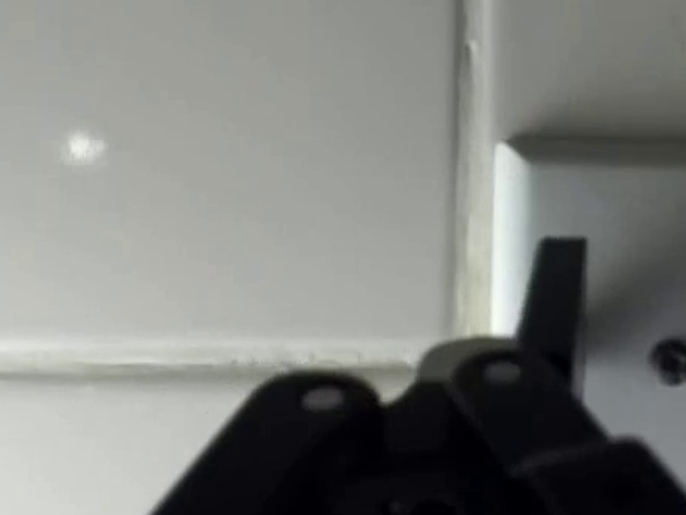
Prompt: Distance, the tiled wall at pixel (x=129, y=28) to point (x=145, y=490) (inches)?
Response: 2.8 inches

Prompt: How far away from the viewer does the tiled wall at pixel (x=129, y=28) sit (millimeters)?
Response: 189 millimeters

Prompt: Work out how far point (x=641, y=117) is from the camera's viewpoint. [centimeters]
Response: 17.9 centimeters

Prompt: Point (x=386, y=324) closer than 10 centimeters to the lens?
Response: nope

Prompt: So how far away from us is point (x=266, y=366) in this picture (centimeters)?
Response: 18.3 centimeters

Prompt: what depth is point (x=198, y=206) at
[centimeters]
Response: 18.5 centimeters

